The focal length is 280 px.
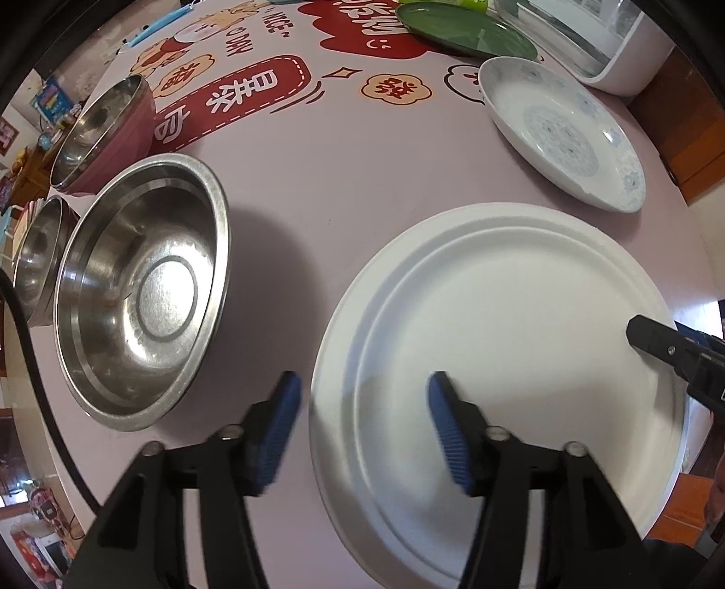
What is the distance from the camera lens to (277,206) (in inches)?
6.71

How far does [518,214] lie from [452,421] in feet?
0.40

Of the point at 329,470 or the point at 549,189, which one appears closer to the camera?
the point at 329,470

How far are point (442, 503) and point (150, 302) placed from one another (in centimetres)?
22.0

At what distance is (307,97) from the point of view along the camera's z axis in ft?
0.63

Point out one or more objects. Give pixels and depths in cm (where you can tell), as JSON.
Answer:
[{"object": "pink tabletop", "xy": [325, 179], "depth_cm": 17.4}, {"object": "big steel bowl", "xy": [141, 289], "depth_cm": 16.0}, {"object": "white appliance", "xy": [588, 37]}, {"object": "white plate", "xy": [502, 344], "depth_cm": 13.5}, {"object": "red bowl", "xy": [105, 132]}, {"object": "small steel bowl", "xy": [36, 262]}]

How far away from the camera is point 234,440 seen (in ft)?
0.23

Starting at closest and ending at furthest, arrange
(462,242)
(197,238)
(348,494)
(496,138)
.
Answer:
(348,494) < (462,242) < (197,238) < (496,138)

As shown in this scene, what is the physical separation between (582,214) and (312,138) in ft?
0.70

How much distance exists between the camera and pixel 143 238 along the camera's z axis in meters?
0.16

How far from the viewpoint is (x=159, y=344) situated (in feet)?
0.50

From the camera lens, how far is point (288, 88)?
0.641ft

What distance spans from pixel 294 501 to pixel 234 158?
0.24 metres

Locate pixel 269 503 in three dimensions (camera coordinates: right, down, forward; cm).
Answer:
(-5.7, 12.8, 13.3)

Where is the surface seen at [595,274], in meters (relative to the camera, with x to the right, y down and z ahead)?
(0.151, -0.015, 0.138)

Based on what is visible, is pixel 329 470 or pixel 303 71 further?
pixel 303 71

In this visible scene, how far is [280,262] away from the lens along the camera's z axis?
0.533ft

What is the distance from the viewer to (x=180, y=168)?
0.403 ft
